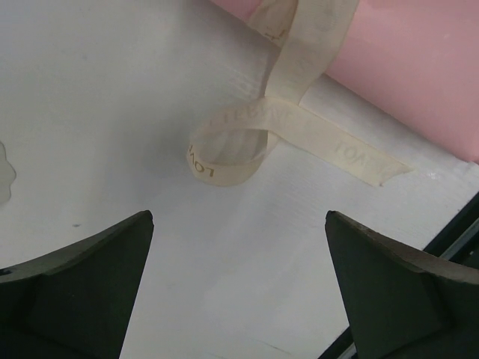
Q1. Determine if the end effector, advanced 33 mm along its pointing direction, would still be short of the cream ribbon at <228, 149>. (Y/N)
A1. Y

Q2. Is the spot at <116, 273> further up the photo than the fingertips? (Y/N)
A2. N

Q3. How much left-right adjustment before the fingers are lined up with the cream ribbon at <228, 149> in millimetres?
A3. 8 mm to the left

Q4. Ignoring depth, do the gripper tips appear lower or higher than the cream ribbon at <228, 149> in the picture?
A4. lower

